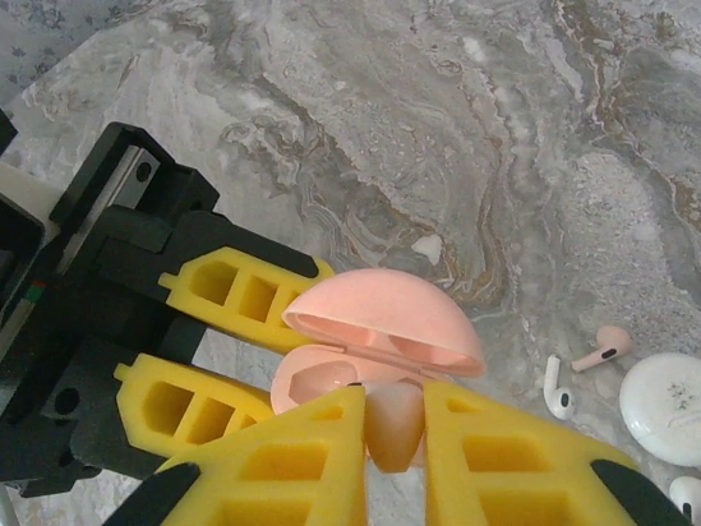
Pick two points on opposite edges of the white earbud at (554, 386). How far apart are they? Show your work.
Real size ≈ 2.8 cm
Edges: (546, 365), (566, 419)
Apparent size = √((566 - 546)² + (419 - 365)²) = 58 px
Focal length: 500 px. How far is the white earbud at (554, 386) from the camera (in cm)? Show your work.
Depth = focal length · real size / apparent size = 500 · 2.8 / 58 = 24.1 cm
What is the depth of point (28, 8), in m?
0.58
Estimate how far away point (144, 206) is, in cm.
15.2
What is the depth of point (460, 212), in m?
0.33
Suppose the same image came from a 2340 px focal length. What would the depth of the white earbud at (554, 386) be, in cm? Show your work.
Depth = focal length · real size / apparent size = 2340 · 2.8 / 58 = 113.0 cm
